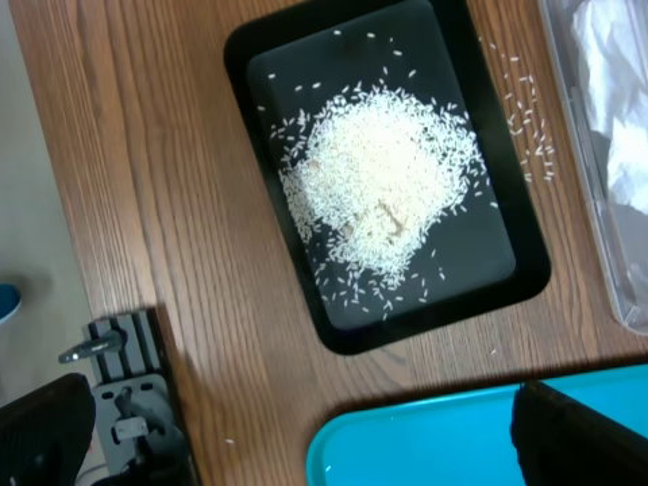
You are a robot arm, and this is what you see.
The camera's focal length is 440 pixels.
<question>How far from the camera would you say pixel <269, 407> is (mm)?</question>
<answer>Approx. 386 mm.</answer>
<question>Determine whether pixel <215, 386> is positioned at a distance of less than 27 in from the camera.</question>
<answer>Yes.</answer>
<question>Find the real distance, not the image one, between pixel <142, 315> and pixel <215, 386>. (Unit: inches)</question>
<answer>Approx. 3.6 in.</answer>
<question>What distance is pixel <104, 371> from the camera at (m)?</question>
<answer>Approx. 0.364 m.</answer>
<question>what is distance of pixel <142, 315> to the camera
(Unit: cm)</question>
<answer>Approx. 37.2 cm.</answer>
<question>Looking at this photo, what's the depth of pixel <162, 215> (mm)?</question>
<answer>Approx. 380 mm.</answer>
